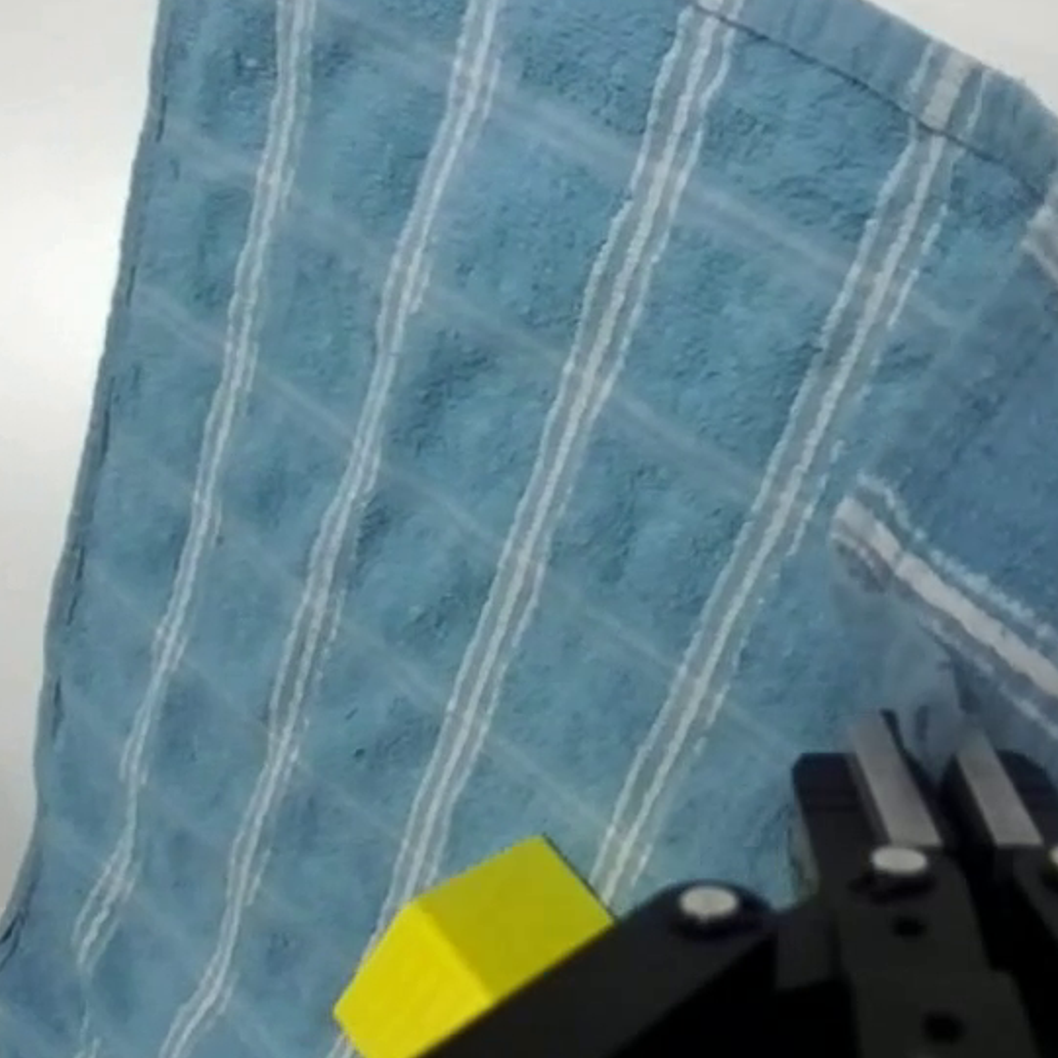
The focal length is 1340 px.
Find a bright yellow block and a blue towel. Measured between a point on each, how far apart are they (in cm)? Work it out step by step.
Bright yellow block: at (499, 920), depth ≈ 31.7 cm
Blue towel: at (613, 470), depth ≈ 30.7 cm
Difference in the image plane ≈ 10.9 cm
Depth difference = 31.7 - 30.7 = 1.0 cm
Straight-line distance = √(difference in the image plane² + depth difference²) = √(10.9² + 1.0²) = 10.9 cm
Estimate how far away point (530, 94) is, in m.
0.302
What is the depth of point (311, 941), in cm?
41.2
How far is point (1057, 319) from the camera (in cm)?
24.2
